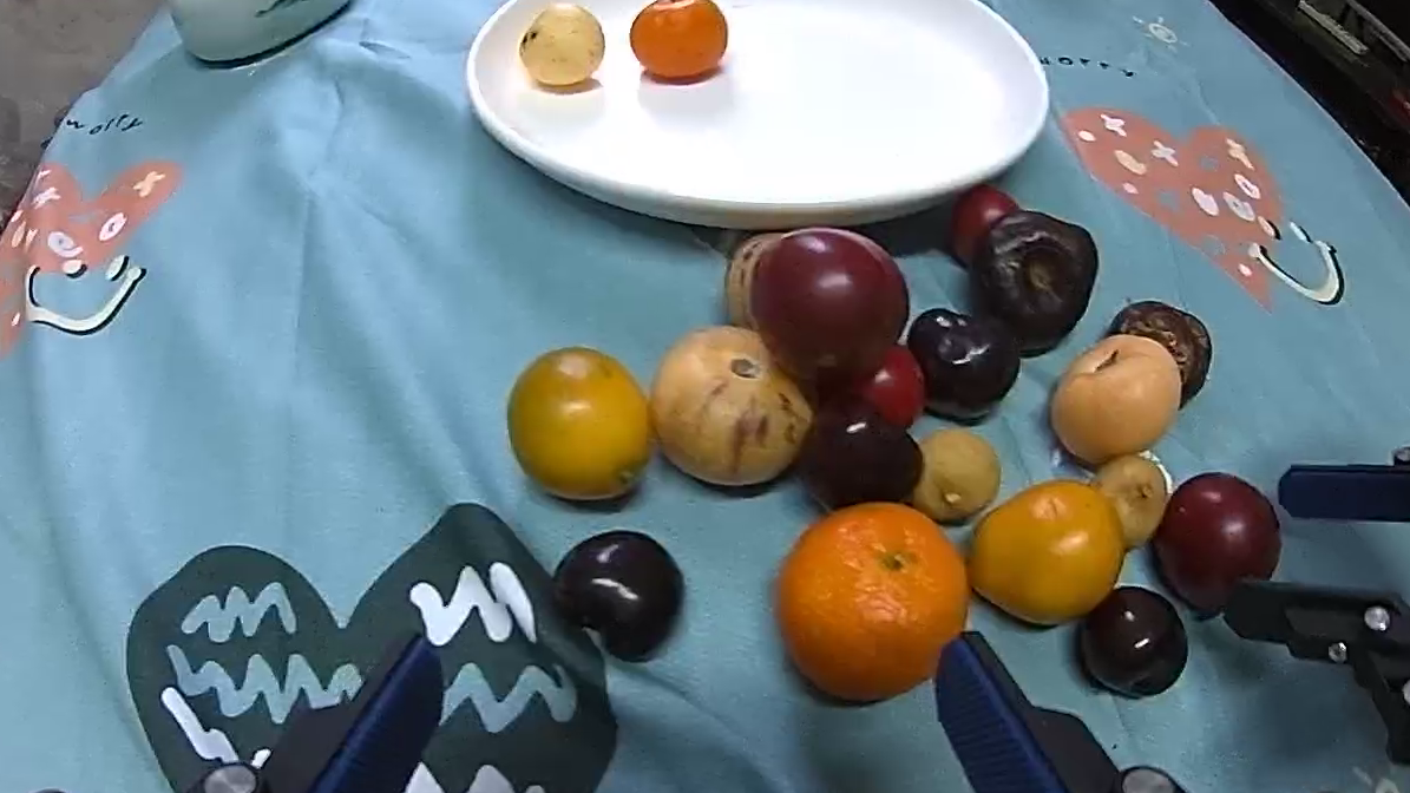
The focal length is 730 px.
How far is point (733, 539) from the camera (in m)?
0.192
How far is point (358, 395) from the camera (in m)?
0.214
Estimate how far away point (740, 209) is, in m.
0.214
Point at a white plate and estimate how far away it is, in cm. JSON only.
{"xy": [866, 90], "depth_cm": 29.7}
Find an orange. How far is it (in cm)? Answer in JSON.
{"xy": [873, 585], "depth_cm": 14.8}
